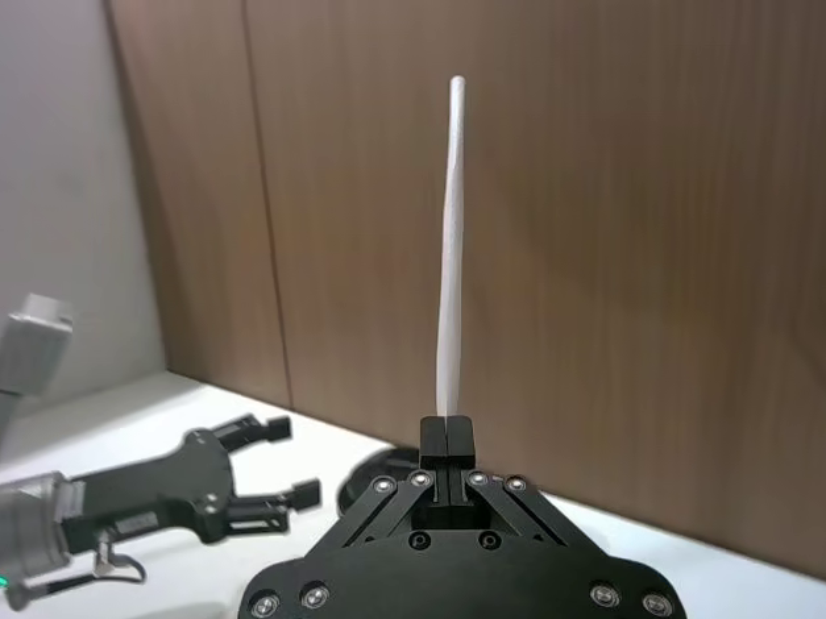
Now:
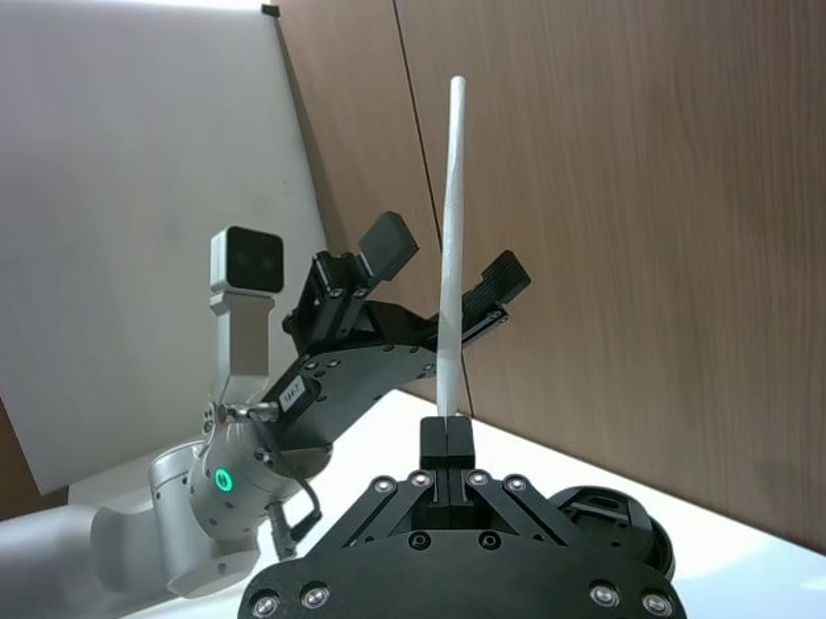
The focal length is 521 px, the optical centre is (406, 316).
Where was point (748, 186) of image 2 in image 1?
[494, 168]
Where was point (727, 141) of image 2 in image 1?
[481, 131]
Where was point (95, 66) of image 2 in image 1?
out of view
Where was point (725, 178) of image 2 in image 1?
[479, 160]
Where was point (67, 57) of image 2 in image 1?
out of view
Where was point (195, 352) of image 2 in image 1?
out of view
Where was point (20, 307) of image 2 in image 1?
out of view
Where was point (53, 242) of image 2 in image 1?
out of view
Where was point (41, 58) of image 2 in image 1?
out of view
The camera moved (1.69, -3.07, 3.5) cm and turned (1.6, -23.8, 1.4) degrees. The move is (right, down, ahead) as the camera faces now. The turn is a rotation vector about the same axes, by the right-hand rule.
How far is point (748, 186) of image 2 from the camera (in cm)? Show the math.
Match in image 1: (494, 168)
Lens distortion: small
With the camera's turn undone = (494, 168) rotated by (-1.6, 23.8, -1.4) degrees = (743, 154)
Parallax in y = 154 - 186 = -32 px
Pixels from centre = 154 - 316 = -162 px
Depth = (focal length * move down - pixels from centre * move ahead) / parallax = (521 * (-3.07) - (-162) * 3.5) / (-32) = (-1599.47 - (-567)) / (-32) = -1032.47 / (-32) = 32.3 cm
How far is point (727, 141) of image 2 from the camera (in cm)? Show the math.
Match in image 1: (481, 131)
Lens distortion: small
With the camera's turn undone = (481, 131) rotated by (-1.6, 23.8, -1.4) degrees = (724, 114)
Parallax in y = 114 - 141 = -27 px
Pixels from centre = 114 - 316 = -202 px
Depth = (focal length * move down - pixels from centre * move ahead) / parallax = (521 * (-3.07) - (-202) * 3.5) / (-27) = (-1599.47 - (-707)) / (-27) = -892.47 / (-27) = 33.1 cm
